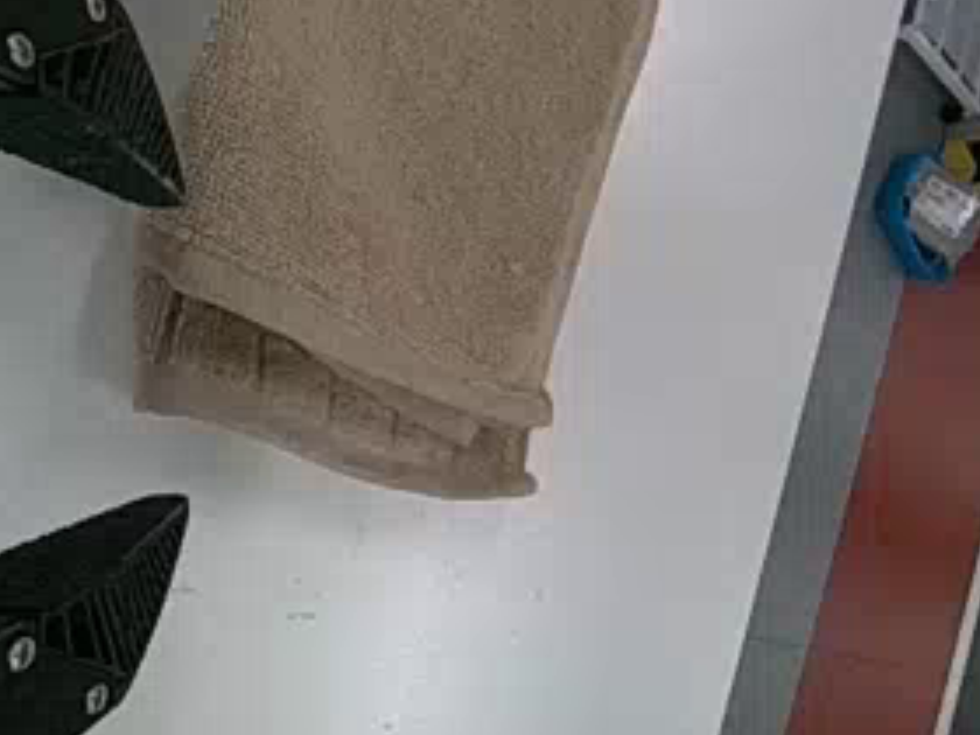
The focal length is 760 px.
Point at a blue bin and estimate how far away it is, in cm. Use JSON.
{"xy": [901, 257], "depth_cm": 196.7}
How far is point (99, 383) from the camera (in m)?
0.24
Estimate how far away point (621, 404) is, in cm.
36.2
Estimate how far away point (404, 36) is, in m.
0.27
